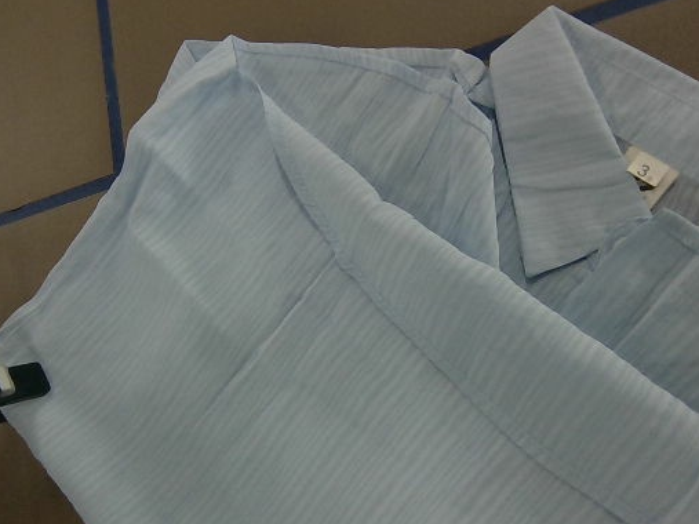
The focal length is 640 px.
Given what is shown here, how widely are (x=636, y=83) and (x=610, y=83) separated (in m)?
0.012

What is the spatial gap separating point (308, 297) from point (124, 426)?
0.141 m

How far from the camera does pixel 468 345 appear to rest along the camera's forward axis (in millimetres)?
323

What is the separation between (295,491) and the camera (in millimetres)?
338

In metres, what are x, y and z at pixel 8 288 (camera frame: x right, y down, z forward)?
(-0.239, 0.019, 0.436)

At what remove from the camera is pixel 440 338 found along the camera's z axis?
329 millimetres

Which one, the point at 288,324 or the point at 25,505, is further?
the point at 25,505

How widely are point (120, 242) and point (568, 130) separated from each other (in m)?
0.275

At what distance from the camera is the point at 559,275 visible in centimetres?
31.7

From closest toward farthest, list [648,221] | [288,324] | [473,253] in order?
[648,221] < [473,253] < [288,324]

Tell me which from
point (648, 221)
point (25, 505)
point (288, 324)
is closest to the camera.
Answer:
point (648, 221)

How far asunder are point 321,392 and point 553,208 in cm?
15.3

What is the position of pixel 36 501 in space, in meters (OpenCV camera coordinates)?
(-0.200, 0.153, 0.394)

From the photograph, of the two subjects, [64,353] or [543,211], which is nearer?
[543,211]

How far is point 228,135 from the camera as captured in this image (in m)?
0.392

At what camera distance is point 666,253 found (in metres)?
0.302

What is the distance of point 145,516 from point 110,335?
11.3 cm

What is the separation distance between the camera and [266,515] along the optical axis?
0.341m

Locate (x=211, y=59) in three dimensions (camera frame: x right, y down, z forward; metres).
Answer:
(-0.085, -0.124, 0.393)

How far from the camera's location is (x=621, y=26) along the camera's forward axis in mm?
329

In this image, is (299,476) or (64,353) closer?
(299,476)

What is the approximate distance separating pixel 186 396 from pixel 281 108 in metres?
0.181

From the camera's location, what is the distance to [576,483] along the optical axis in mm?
296
